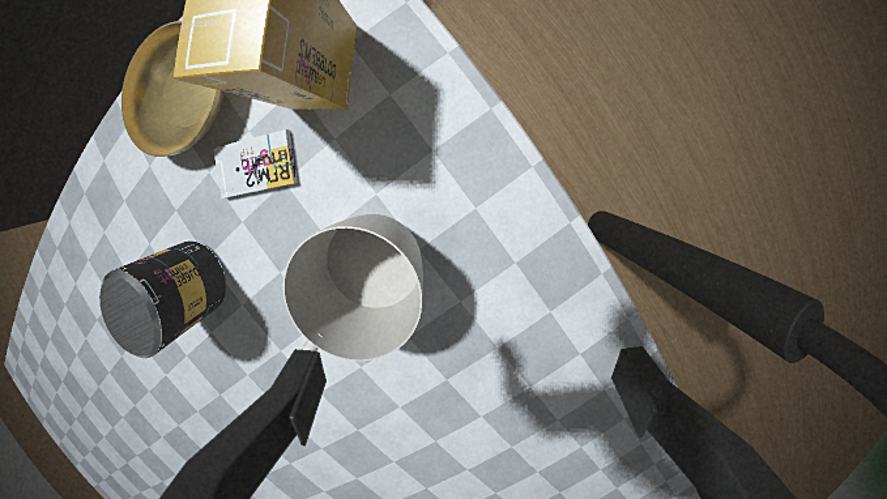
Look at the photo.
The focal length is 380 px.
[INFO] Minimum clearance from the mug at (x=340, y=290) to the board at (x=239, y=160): 52 mm
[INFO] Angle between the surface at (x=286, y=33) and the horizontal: 90 degrees
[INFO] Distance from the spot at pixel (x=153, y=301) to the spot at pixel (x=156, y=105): 199 mm
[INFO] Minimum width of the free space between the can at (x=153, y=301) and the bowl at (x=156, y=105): 82 mm
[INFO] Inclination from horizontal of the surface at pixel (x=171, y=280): 90 degrees
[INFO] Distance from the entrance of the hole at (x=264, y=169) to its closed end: 5 mm
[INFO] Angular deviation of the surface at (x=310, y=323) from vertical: 2 degrees
